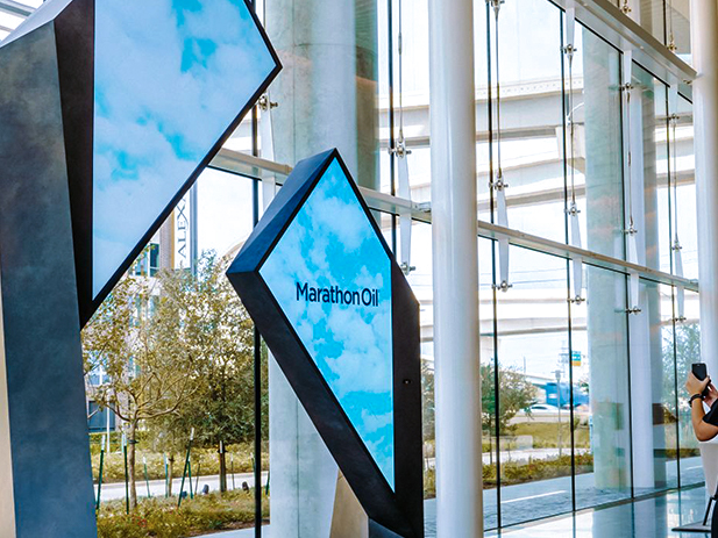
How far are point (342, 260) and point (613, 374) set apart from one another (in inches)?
361

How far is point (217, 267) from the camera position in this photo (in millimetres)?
8334

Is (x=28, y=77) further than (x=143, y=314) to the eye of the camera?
No

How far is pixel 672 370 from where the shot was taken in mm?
16212

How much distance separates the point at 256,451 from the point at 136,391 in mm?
1390

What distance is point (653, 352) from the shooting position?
1554 centimetres

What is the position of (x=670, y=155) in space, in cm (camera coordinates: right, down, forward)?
(468, -171, 1657)

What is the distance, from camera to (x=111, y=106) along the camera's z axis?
5.14m

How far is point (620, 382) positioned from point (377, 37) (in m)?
6.74

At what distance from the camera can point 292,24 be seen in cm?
966

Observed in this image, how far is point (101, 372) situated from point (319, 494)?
113 inches

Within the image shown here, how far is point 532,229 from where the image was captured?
12404mm

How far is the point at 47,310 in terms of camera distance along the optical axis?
4.78 meters

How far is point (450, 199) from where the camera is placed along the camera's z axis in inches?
377

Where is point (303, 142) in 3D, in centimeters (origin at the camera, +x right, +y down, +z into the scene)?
(-48, -109, 961)

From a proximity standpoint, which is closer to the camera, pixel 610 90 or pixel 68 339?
pixel 68 339

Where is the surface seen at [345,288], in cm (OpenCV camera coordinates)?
(-8, 11, 640)

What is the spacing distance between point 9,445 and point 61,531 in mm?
424

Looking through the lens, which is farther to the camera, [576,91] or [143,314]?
[576,91]

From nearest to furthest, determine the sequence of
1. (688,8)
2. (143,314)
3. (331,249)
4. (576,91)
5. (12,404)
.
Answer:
(12,404), (331,249), (143,314), (576,91), (688,8)

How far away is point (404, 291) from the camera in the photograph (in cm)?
696

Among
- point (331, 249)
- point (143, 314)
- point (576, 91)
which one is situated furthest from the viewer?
point (576, 91)

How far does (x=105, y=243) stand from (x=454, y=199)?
4978mm
